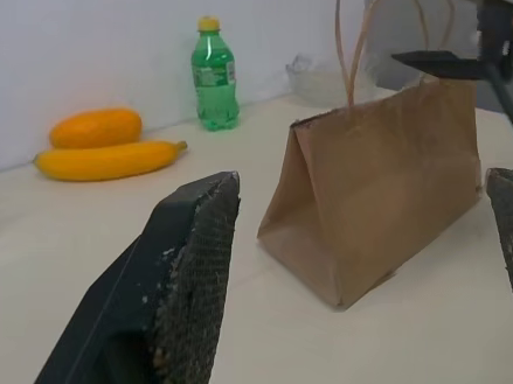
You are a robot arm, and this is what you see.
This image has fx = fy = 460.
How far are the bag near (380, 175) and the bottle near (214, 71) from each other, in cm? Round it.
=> 39cm.
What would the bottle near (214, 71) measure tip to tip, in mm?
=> 165mm.
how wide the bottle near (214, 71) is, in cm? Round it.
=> 6cm.
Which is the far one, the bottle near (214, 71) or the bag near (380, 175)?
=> The bottle.
